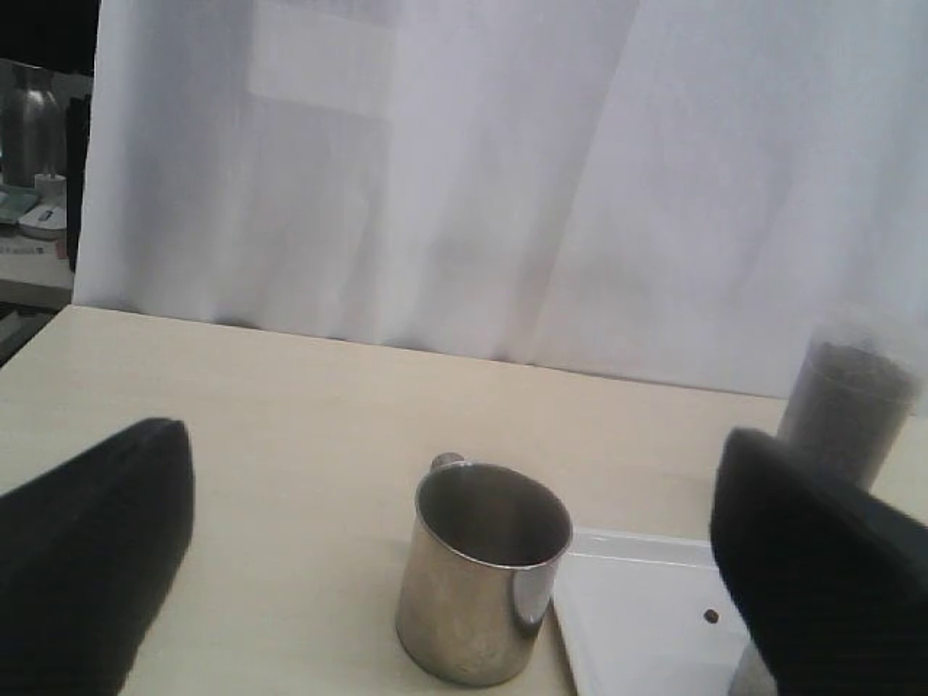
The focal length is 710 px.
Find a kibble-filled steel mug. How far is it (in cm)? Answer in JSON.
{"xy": [490, 535], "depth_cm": 40.7}
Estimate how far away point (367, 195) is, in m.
0.650
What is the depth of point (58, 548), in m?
0.083
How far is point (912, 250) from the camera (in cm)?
72.5
